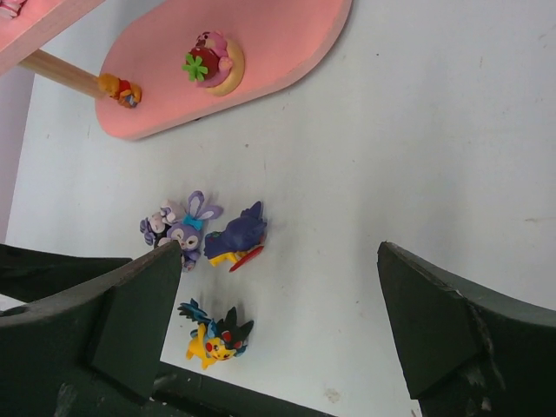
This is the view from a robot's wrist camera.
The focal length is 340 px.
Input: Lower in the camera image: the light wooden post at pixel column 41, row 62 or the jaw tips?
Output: The jaw tips are lower in the camera image.
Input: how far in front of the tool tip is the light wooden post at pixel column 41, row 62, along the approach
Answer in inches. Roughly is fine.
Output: Along the tool axis, the light wooden post at pixel column 41, row 62 sits beyond the tool tip by 13 inches.
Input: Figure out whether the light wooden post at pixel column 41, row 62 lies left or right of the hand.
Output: The lateral correction needed for the light wooden post at pixel column 41, row 62 is to the left.
